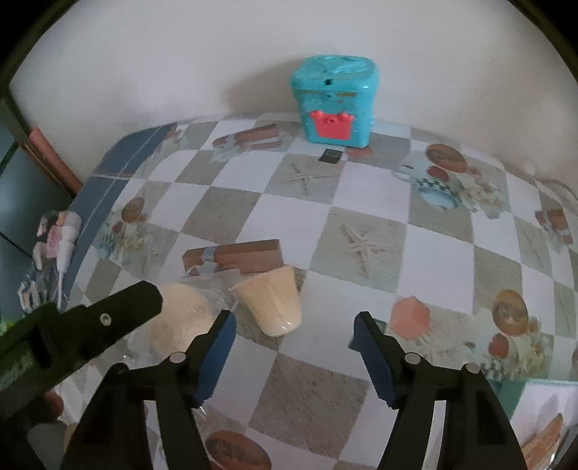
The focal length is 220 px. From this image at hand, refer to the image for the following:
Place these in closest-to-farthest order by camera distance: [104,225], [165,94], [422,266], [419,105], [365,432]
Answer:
[365,432] < [422,266] < [419,105] < [104,225] < [165,94]

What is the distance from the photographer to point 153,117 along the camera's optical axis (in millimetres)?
330

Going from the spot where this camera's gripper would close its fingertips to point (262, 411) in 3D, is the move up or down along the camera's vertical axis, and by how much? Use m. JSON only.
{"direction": "down", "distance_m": 0.068}

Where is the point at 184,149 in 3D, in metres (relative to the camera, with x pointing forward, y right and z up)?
(0.269, -0.157, 0.152)

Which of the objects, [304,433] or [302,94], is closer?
[304,433]

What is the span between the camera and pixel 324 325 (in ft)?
0.47

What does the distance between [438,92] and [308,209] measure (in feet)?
0.70

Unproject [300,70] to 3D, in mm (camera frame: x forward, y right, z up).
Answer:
(154, 7, 171)

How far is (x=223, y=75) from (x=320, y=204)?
25.4 cm

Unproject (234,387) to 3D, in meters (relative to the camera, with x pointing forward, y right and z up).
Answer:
(0.132, -0.040, -0.092)

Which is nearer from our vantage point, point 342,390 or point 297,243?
point 342,390

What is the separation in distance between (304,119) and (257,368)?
0.736ft

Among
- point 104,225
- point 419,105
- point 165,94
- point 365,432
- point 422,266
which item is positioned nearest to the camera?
point 365,432

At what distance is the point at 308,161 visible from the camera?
21.2 centimetres

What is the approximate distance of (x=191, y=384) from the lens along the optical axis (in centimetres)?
6.2

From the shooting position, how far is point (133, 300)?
0.08 m

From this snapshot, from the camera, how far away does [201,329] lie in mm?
123

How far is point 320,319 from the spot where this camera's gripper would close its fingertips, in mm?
24

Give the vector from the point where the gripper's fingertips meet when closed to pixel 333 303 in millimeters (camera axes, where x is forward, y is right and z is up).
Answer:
(18, 27, 4)

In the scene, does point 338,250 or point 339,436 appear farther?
point 338,250

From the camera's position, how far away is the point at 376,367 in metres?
0.08

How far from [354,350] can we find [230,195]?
0.17 meters

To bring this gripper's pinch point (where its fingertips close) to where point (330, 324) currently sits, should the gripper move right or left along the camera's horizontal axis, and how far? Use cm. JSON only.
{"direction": "right", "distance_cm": 2.4}

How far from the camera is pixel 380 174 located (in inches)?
7.47

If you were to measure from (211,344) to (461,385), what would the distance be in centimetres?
10.1

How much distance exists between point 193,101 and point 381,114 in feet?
0.98

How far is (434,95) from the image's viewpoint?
0.544 ft
